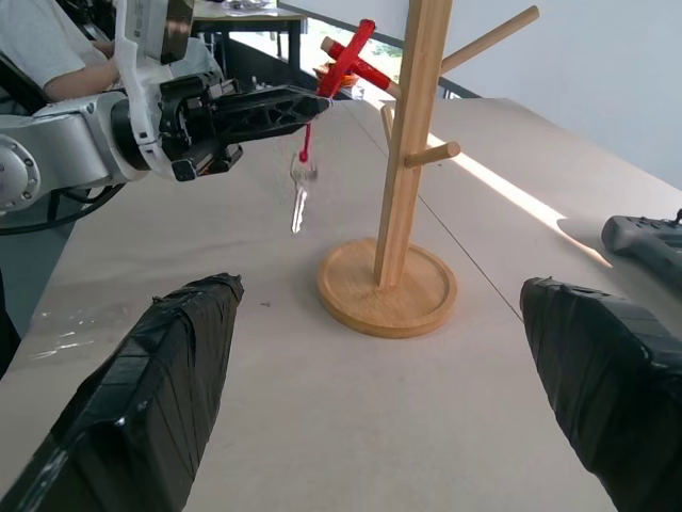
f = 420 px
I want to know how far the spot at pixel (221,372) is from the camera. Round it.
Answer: 9 centimetres.
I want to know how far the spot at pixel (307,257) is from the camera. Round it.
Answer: 41 centimetres.
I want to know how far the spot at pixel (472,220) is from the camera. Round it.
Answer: 48 centimetres.
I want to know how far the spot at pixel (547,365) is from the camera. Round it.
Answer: 9 centimetres.
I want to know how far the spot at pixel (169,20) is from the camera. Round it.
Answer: 26 centimetres.
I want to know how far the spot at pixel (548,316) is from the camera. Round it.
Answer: 9 centimetres.
